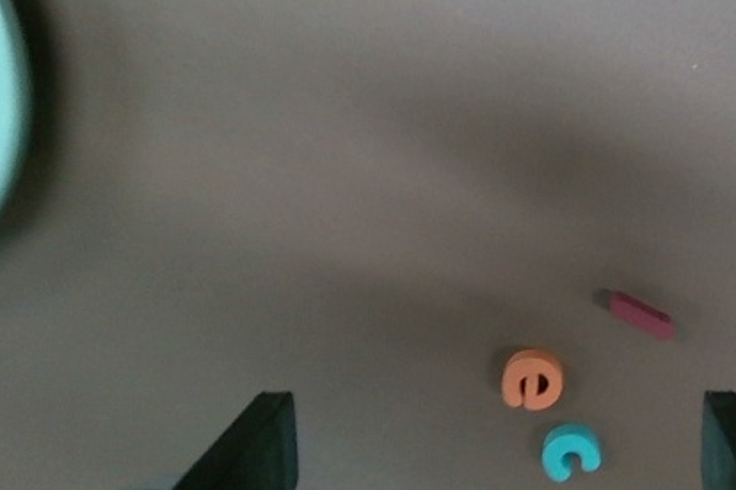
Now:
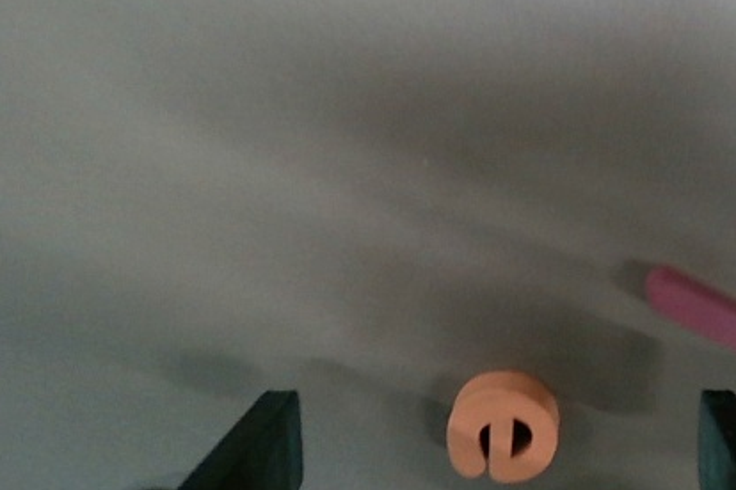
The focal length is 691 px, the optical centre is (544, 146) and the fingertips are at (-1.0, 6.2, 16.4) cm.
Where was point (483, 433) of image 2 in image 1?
[522, 381]
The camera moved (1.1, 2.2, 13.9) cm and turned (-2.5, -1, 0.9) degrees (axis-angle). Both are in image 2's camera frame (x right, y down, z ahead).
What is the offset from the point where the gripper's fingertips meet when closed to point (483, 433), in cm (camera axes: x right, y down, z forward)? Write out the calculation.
In image 1: (522, 381)
Lens distortion: small
Corrected for the turn = (522, 381) rotated by (2.5, 1, -0.9) degrees = (538, 348)
Disparity in y = 348 - 433 = -85 px
Pixels from centre = 348 - 146 = 202 px
Depth = (focal length * move down - pixels from centre * move ahead) / disparity = (691 * 2.2 - 202 * 13.9) / (-85) = (1520.2 - 2807.8) / (-85) = -1287.6 / (-85) = 15.1 cm
Right of the camera = (x - centre x) * depth / focal length = (483 - 544) * 15.1 / 691 = -1.3 cm
Down from the camera = (y - centre y) * depth / focal length = (433 - 146) * 15.1 / 691 = 6.3 cm
Offset = (right, down, depth) - fingertips = (-1.3, 6.3, 15.1) - (-1.0, 6.2, 16.4) = (-0.3, 0.1, -1.3) cm
Would closing now pinch that exact spot? yes
